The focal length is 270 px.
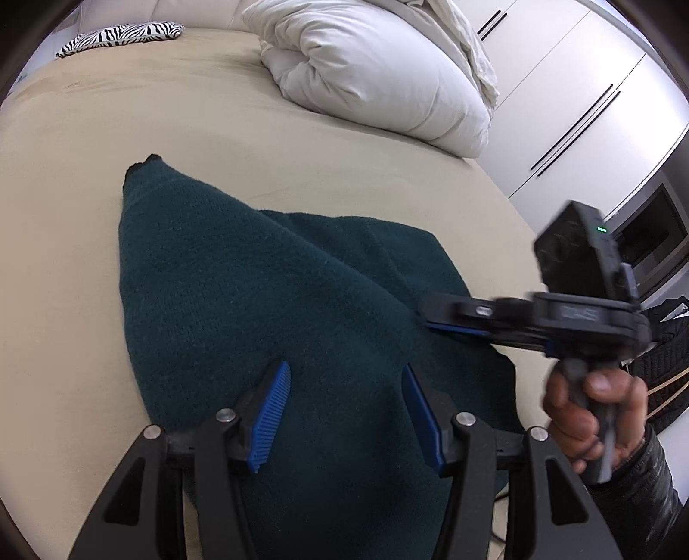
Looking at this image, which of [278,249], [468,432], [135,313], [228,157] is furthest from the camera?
[228,157]

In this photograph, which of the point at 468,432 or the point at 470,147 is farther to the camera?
the point at 470,147

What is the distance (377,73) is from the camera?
297mm

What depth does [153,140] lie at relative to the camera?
167 mm

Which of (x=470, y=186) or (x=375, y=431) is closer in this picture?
(x=375, y=431)

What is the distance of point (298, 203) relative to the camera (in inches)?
8.38

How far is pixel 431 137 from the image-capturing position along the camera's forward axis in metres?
0.501

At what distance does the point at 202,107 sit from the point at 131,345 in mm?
313

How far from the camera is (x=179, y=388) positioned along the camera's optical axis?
9.0 centimetres

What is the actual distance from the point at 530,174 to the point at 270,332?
1.746m

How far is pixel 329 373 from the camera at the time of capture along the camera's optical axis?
0.119m

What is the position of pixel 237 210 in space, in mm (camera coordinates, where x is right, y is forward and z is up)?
(-59, 130, 48)

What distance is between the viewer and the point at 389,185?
0.319m

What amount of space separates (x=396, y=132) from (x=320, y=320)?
497mm

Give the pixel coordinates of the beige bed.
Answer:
(77, 224)

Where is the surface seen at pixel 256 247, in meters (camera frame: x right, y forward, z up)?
(-0.046, 0.128, 0.026)

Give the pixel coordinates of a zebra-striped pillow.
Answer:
(120,36)

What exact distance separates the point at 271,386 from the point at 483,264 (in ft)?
1.161

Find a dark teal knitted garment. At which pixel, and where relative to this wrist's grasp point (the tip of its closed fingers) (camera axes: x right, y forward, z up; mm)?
(258, 293), offset (-41, -11, 37)

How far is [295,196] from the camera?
21.6 cm

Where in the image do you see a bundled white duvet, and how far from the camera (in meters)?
(379, 77), 0.304 meters
